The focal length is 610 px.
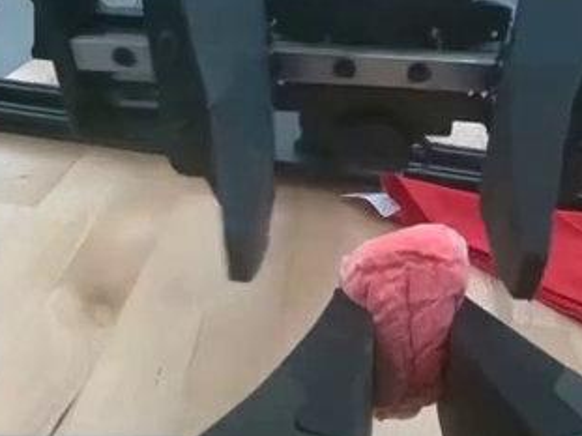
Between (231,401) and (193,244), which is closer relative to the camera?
(231,401)

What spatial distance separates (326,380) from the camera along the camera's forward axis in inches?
2.80

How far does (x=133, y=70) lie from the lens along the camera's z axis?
17.6 centimetres

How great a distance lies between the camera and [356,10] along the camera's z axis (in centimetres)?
16.6

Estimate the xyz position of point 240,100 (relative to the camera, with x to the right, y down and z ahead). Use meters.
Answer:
(-0.011, -0.026, 0.134)

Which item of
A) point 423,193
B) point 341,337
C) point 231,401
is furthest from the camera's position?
point 423,193

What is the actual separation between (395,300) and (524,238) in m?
0.031

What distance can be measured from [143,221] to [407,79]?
32.1cm

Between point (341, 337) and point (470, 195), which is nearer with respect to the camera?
point (341, 337)

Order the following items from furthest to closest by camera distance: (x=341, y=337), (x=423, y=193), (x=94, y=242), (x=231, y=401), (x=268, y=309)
(x=423, y=193), (x=94, y=242), (x=268, y=309), (x=231, y=401), (x=341, y=337)

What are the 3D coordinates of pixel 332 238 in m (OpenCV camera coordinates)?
(0.032, 0.015, 0.461)

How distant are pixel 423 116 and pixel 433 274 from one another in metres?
0.097

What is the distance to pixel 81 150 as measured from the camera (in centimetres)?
53.5

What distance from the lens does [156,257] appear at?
419 millimetres

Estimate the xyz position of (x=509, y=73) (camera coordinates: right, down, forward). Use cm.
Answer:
(5.0, -3.3, 13.6)

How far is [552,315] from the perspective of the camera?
1.348ft

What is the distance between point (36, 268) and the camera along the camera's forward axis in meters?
0.395

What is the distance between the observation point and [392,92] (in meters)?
0.175

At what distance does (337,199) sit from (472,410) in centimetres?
44.0

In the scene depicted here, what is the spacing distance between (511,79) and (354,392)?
0.094 meters

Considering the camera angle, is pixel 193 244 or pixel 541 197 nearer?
pixel 541 197

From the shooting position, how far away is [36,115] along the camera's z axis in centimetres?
54.4

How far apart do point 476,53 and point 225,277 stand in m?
0.273
